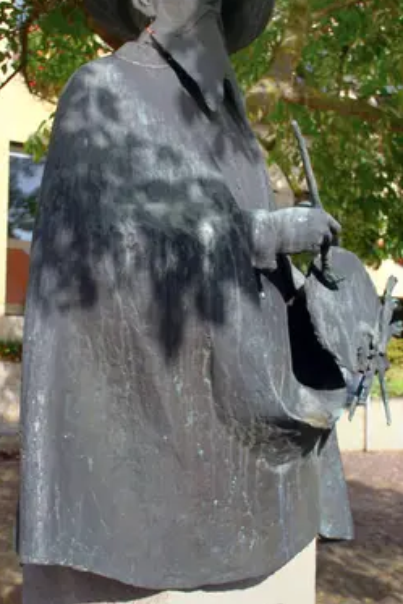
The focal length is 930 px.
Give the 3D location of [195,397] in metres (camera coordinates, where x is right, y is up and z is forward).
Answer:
(-0.02, -0.26, 2.51)

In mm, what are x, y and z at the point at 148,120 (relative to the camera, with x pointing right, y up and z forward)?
(-153, 521, 2673)

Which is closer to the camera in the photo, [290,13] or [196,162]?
[196,162]

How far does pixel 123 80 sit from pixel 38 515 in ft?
4.09

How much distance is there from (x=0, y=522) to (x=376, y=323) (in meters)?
7.79

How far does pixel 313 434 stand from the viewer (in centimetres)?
257

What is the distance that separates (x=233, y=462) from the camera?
254 cm

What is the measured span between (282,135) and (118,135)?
246 inches

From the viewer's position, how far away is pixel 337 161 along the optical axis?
975cm

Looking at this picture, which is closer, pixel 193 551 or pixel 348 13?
pixel 193 551

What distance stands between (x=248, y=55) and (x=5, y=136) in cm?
1042

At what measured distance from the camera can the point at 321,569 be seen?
27.0 ft

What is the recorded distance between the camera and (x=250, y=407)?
2.45 meters

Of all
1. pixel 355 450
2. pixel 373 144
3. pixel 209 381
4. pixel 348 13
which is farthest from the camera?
pixel 355 450

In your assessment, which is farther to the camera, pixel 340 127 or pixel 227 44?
pixel 340 127

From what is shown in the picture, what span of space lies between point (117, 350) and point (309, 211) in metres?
0.64

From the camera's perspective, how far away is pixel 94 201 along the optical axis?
8.33ft

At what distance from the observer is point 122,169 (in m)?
2.56

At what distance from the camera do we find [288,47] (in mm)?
7749

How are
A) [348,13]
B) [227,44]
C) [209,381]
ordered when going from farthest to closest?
[348,13] → [227,44] → [209,381]

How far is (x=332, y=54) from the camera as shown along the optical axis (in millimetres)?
9425

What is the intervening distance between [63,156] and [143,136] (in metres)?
0.23

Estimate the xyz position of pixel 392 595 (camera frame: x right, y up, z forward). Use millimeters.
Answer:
(1551, -2379, 7511)
